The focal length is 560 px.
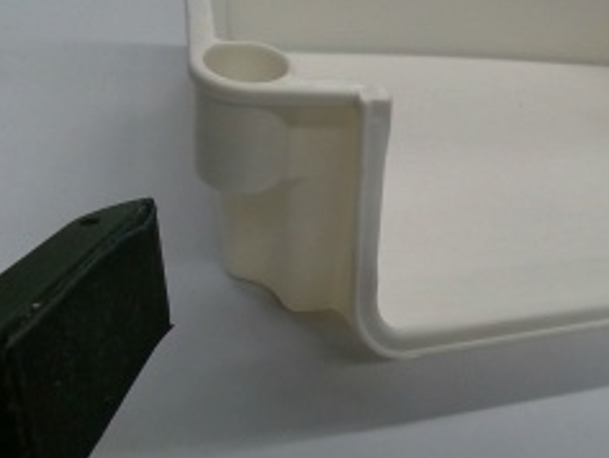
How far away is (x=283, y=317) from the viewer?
17.5 centimetres

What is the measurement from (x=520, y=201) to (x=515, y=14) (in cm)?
13.6

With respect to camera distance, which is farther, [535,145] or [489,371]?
[535,145]

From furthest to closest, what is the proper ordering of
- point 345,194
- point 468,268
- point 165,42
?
point 165,42, point 468,268, point 345,194

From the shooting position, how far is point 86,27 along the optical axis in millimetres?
301

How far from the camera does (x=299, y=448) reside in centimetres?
14.6

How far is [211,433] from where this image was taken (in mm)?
149

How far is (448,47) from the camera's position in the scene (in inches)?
11.86

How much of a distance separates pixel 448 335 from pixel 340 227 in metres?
0.040

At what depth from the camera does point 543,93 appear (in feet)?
0.935

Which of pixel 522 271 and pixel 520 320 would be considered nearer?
pixel 520 320

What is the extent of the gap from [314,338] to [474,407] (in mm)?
51

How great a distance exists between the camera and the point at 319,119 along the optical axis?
0.390 feet

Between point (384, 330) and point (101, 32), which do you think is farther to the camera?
point (101, 32)

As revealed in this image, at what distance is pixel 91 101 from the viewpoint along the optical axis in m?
0.253

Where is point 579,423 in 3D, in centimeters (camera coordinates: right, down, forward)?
(7.9, 5.6, 15.3)

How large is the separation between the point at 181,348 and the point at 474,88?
200 mm

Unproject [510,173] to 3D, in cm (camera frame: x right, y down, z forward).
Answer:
(8.9, -2.4, 23.2)

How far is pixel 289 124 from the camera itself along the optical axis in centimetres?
12.0

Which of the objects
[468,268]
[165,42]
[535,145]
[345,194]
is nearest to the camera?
[345,194]

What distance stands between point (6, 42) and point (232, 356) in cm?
21.2

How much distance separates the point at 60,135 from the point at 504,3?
23.0 centimetres

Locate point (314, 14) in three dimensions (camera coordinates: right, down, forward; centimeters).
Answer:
(0.6, -10.8, 27.8)
